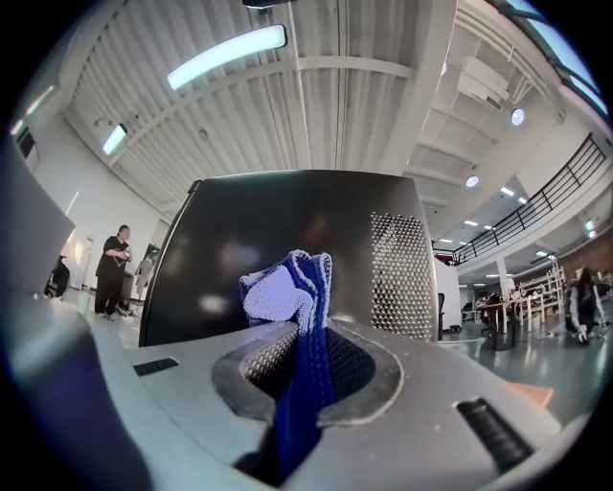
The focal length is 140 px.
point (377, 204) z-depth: 0.15 m
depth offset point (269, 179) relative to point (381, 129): -1.17 m
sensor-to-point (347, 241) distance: 0.13 m
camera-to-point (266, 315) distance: 0.09 m
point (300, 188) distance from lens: 0.17 m
